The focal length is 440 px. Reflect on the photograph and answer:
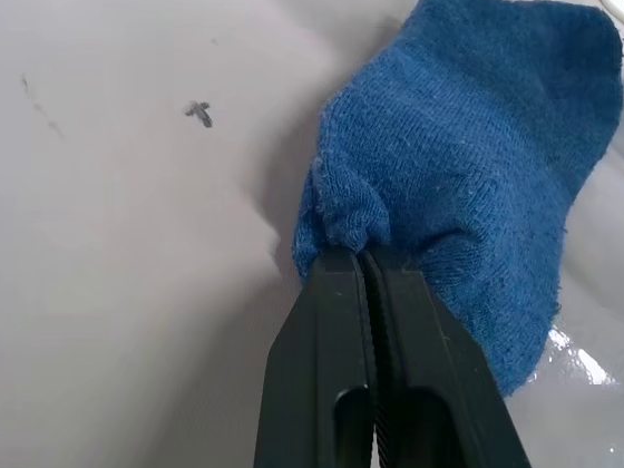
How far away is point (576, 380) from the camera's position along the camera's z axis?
0.119 metres

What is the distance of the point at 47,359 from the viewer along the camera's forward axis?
3.04 inches

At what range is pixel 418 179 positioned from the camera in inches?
4.12

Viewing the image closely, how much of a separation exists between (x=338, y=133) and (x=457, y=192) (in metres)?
0.031

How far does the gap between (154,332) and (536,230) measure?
0.319 feet

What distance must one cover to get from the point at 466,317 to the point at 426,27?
0.343 ft

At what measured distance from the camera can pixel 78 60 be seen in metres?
0.108

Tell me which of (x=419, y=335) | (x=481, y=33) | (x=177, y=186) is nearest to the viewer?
(x=419, y=335)

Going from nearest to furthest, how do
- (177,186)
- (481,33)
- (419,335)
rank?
(419,335), (177,186), (481,33)

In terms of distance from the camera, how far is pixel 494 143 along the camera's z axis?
4.69 inches

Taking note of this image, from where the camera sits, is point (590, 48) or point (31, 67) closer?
point (31, 67)

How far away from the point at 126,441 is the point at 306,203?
59 mm

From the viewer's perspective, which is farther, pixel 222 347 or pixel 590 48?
pixel 590 48

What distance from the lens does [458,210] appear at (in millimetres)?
96

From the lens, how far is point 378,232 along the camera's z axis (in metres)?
0.097

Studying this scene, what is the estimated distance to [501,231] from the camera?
96mm

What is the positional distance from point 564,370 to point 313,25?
0.134 m

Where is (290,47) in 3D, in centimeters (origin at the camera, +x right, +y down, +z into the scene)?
(-0.7, -6.0, 14.1)

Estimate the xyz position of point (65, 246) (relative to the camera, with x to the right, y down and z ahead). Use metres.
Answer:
(-0.049, 0.003, 0.087)

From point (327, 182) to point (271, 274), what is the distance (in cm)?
2.4

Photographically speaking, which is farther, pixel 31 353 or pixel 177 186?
pixel 177 186

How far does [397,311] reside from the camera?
2.77 inches

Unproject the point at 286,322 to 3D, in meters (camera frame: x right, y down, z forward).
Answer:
(-0.004, 0.014, 0.069)
